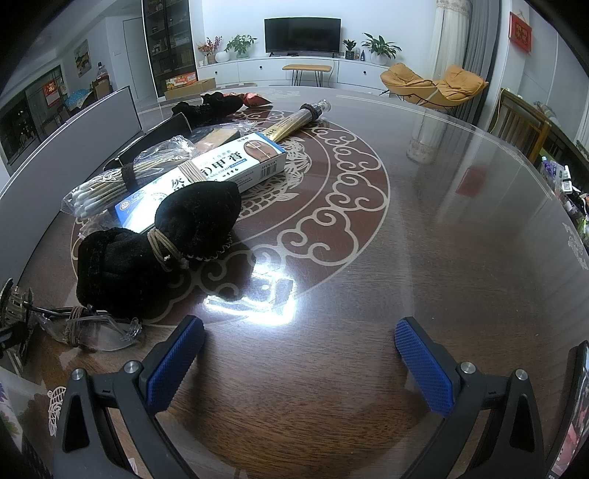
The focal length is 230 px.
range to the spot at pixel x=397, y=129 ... 26.4 centimeters
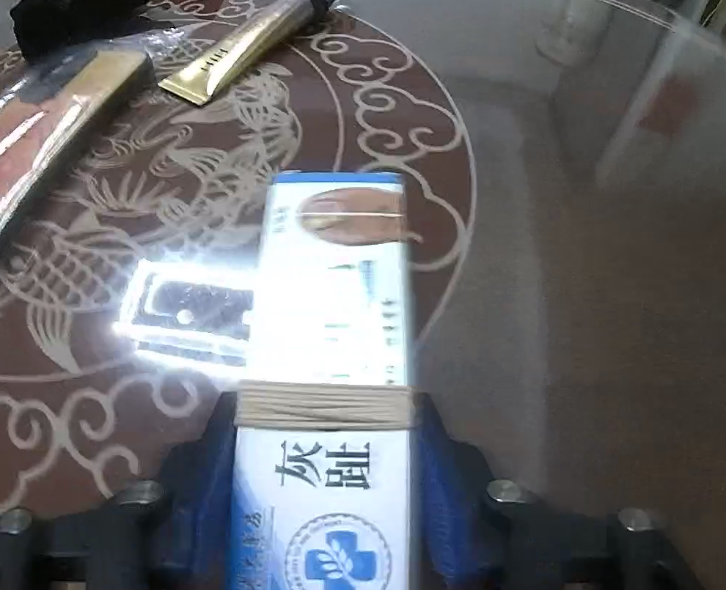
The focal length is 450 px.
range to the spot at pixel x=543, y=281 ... 15.0 centimeters
